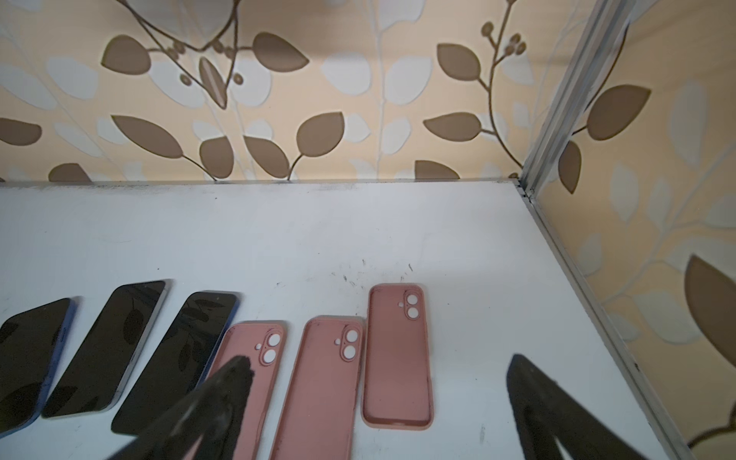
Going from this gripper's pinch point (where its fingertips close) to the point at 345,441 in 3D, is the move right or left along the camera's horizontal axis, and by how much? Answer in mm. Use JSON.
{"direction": "left", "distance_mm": 30}

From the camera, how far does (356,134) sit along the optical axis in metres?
0.498

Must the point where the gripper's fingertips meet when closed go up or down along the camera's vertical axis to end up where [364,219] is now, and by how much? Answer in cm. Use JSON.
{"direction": "up", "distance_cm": 5.9}

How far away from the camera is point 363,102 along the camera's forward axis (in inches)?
18.06

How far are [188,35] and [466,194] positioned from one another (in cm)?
52.0

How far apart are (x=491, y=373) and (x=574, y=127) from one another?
41.7 cm

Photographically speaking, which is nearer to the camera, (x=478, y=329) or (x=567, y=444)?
(x=567, y=444)

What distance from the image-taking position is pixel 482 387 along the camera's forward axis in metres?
0.281

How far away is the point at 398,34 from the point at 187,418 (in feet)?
1.510

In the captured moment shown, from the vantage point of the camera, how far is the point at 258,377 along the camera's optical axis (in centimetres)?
29.0

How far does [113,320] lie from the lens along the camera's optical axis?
330 mm

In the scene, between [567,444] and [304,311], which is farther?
[304,311]

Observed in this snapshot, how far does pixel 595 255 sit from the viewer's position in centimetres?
40.7

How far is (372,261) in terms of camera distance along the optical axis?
0.396 m

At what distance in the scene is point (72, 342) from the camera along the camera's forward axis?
32.2cm

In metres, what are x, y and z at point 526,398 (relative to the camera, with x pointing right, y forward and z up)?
(0.047, 0.081, -0.052)

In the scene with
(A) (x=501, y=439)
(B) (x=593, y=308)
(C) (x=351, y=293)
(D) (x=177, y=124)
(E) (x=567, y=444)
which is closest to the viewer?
(E) (x=567, y=444)

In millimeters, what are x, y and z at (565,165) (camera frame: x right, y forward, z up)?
(347, 476, 101)

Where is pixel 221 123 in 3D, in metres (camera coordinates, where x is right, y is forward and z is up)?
(-0.295, 0.486, 0.178)

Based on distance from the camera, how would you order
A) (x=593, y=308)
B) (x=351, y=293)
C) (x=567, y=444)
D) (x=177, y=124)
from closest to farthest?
1. (x=567, y=444)
2. (x=351, y=293)
3. (x=593, y=308)
4. (x=177, y=124)

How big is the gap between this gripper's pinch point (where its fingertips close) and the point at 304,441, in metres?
0.225

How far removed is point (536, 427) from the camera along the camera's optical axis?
0.079 metres

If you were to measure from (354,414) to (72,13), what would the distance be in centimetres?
64.2

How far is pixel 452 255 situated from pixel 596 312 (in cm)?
22.3

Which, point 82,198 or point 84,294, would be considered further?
point 82,198

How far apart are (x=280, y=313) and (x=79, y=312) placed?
0.274m

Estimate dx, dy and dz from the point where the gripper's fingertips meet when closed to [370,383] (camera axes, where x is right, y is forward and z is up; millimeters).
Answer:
(-6, 187, -113)
